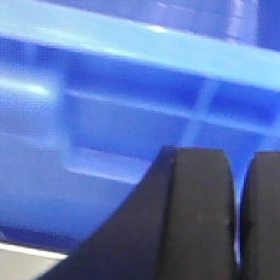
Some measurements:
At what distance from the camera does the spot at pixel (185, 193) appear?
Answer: 0.103 m
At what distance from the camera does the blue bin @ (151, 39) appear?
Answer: 0.177 m
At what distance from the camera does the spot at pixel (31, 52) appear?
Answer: 0.186 m
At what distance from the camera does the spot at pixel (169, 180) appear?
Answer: 0.106 m
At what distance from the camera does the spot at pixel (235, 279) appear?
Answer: 0.086 m
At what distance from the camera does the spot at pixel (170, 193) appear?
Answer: 0.103 m
